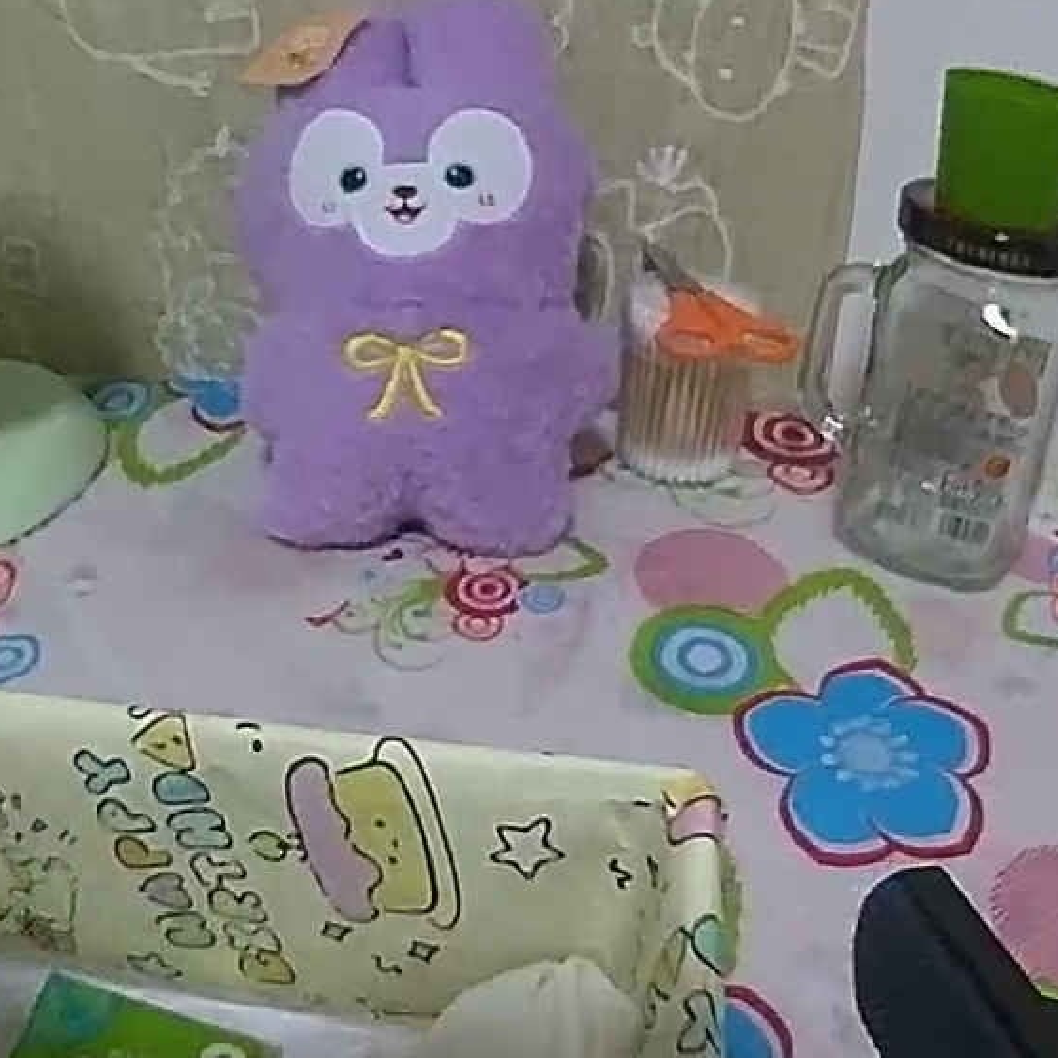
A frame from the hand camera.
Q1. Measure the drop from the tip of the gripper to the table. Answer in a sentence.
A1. I'd estimate 5.8 inches.

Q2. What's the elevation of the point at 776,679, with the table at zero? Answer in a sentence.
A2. It's 0.0 inches up.

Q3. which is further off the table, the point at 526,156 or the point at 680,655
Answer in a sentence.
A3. It's the point at 526,156.

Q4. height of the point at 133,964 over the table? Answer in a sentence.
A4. It's 1.1 inches up.

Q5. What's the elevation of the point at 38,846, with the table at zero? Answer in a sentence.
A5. It's 2.5 inches up.

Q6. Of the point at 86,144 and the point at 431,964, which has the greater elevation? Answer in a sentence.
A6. The point at 86,144 is higher.

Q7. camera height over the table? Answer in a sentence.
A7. The camera is at 9.8 inches.

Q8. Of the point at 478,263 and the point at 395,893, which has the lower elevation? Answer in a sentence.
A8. It's the point at 395,893.

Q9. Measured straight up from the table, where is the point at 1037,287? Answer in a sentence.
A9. Its height is 4.8 inches.

